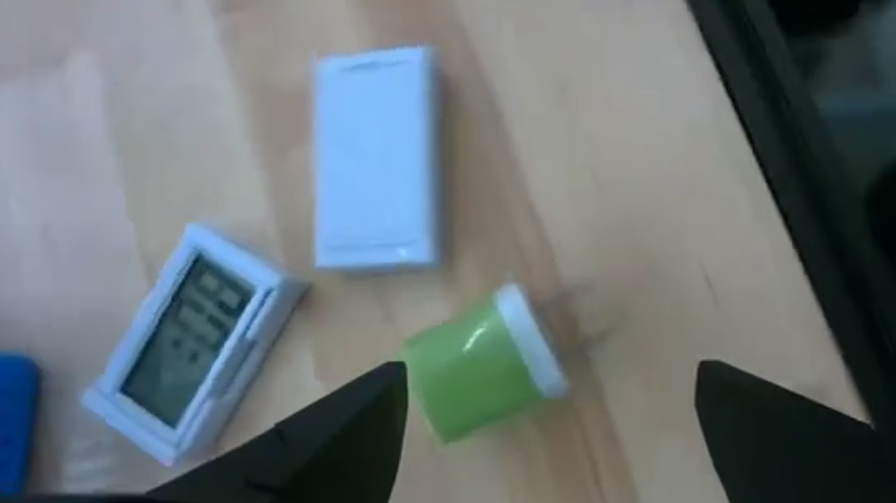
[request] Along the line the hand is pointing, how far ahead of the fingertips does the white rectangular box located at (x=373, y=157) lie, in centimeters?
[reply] 5.0 centimeters
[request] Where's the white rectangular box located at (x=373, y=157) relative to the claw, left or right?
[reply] left
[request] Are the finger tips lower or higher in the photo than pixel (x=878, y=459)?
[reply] higher
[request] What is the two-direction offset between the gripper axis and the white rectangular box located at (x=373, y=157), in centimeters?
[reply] left 4.6 centimeters and up 3.9 centimeters
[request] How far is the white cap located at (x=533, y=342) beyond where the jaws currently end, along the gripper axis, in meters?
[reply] 0.015 meters
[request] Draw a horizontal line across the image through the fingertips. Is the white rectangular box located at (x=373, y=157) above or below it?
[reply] above
